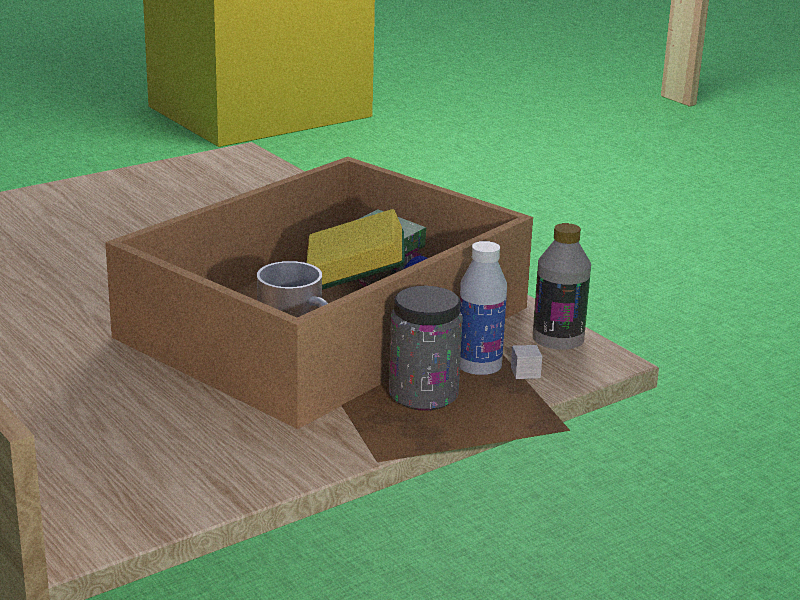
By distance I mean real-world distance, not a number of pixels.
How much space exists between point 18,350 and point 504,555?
102.5 centimetres

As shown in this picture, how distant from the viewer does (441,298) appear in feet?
4.86

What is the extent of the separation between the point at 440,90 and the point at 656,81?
30.03 inches

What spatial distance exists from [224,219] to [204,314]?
227 millimetres

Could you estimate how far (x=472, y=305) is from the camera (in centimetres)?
154.4

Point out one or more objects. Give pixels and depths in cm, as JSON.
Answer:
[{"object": "jar", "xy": [425, 348], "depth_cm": 146.3}, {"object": "bottle", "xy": [483, 311], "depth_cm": 154.3}]

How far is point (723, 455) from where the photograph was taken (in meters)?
2.65

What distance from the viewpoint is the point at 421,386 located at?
4.863 ft

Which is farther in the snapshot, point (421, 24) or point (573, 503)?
point (421, 24)

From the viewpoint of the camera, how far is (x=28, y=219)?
6.393 ft

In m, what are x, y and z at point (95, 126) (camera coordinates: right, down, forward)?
(-0.914, -0.521, 4.257)

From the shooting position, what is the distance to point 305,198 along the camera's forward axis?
180.4 cm

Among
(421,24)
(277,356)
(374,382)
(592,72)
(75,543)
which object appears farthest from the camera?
(421,24)

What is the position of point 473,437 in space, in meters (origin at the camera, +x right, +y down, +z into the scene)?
(0.075, 0.141, 1.455)

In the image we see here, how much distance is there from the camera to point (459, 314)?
4.877 feet

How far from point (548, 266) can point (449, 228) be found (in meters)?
0.20

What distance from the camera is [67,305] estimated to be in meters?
1.71

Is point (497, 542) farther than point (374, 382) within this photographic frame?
Yes
